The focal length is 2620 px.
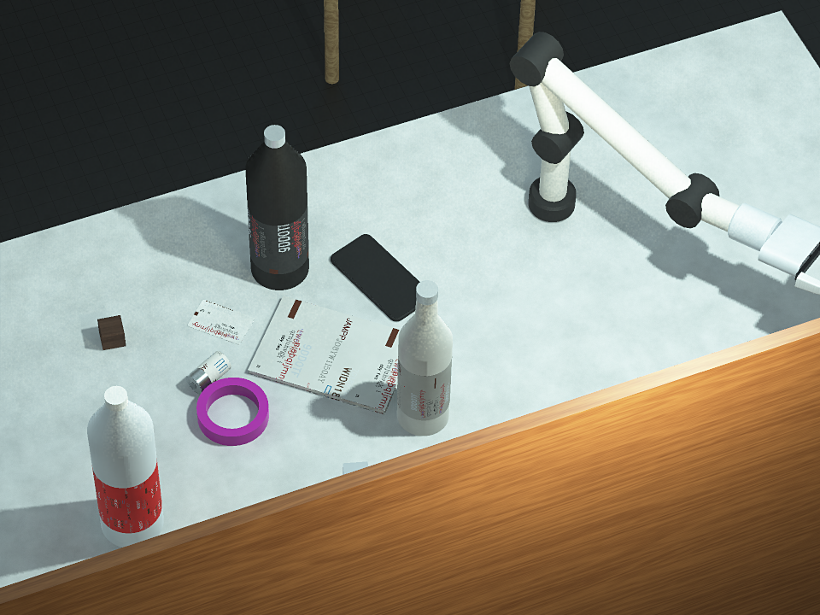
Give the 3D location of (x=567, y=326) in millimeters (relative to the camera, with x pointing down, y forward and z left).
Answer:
(29, 3891, -234)

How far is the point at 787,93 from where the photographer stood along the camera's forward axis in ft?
13.693

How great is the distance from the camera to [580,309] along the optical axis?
391.0 cm

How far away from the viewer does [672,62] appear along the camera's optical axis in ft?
13.810

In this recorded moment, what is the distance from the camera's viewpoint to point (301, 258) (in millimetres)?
3886

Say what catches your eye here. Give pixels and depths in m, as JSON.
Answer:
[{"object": "card", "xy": [220, 322], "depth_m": 3.885}, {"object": "phone", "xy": [377, 276], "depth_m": 3.932}]

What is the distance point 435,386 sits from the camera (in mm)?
3675

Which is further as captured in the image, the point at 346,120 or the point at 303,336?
the point at 346,120

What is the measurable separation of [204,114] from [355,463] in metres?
1.623

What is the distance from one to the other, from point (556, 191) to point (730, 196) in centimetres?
28.4

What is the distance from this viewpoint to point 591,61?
5.270m

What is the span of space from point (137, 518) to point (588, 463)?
2.387ft

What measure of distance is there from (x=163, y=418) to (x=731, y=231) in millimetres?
859

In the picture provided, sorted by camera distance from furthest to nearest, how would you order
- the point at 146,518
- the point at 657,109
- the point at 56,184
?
the point at 56,184 > the point at 657,109 > the point at 146,518

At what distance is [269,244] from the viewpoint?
12.587 feet

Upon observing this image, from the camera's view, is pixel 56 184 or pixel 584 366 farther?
pixel 56 184

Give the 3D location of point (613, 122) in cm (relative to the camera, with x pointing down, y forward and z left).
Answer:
(-26.6, 377.0, -29.3)

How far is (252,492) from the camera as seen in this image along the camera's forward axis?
12.167 feet
